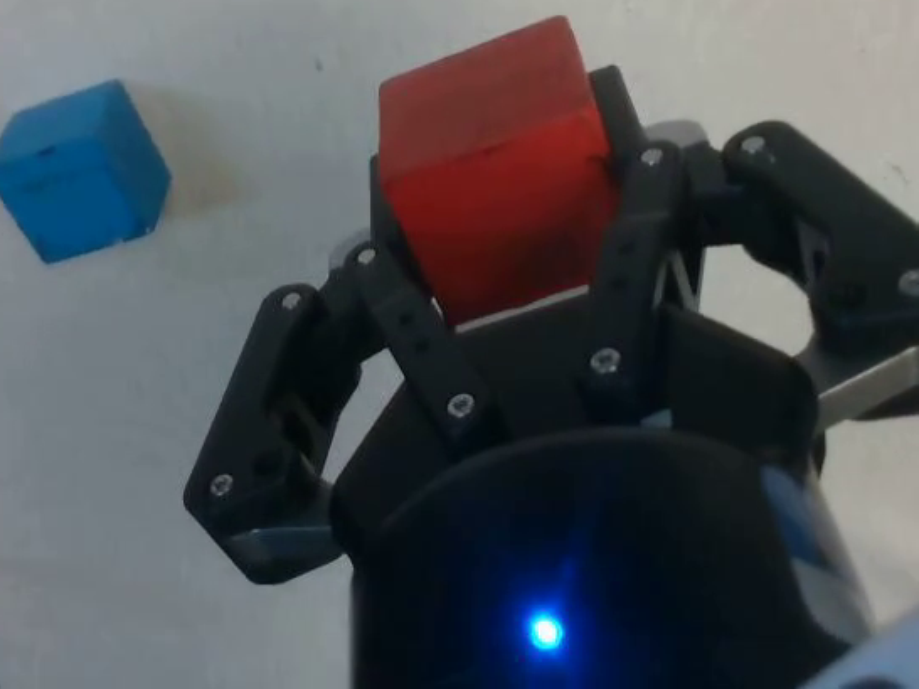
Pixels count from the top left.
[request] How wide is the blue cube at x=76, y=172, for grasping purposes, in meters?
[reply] About 0.068 m.
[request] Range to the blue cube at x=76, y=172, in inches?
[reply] The blue cube at x=76, y=172 sits about 15.8 in away.
